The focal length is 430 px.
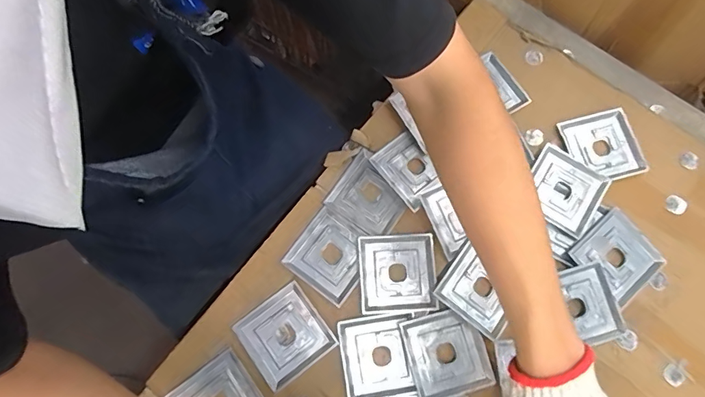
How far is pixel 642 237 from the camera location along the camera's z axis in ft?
1.703

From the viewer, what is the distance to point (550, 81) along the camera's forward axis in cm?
57.5

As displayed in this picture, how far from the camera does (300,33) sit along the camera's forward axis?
3.524 ft

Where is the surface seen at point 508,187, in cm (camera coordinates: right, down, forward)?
(11.6, -0.8, 31.6)

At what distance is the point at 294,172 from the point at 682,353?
507mm

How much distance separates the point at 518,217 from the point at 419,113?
11.4 cm

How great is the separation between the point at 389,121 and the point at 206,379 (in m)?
0.381

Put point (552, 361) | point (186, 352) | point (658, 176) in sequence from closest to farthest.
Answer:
point (552, 361) < point (186, 352) < point (658, 176)

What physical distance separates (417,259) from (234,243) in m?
0.232

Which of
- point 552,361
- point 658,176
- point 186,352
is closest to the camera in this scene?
point 552,361

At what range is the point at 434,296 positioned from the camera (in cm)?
49.7

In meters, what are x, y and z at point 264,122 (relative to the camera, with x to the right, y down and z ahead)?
(-0.114, -0.098, 0.553)

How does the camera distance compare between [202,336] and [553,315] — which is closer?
[553,315]

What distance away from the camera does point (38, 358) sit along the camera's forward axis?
1.187 feet

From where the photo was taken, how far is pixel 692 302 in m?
0.505

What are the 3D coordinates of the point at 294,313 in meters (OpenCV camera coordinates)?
(-0.068, 0.135, 0.498)

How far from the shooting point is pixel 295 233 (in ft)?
1.718

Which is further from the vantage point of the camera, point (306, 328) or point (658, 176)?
point (658, 176)

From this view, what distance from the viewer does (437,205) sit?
51.9 centimetres

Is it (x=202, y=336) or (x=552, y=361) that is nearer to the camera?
(x=552, y=361)

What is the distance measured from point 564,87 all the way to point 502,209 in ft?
1.127

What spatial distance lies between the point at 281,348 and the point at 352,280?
0.111m

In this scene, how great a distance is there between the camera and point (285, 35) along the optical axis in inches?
43.53
